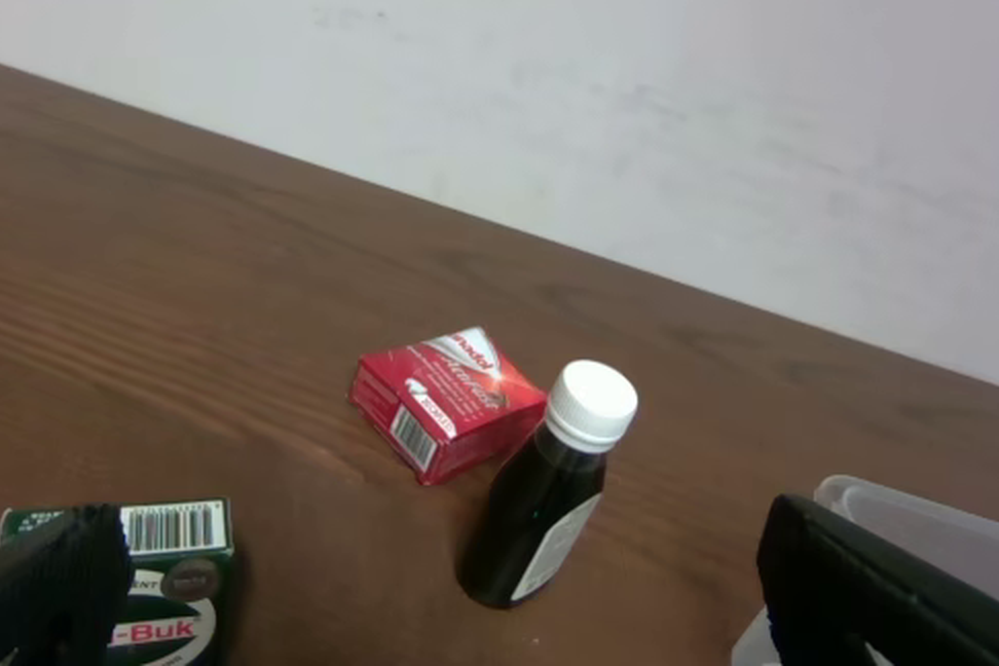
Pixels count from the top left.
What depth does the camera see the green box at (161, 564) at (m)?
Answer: 0.201 m
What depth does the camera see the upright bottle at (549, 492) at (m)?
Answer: 0.256 m
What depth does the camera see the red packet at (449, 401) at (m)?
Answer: 0.333 m
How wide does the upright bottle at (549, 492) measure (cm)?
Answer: 3.9 cm
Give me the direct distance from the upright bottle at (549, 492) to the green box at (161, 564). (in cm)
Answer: 13.9 cm
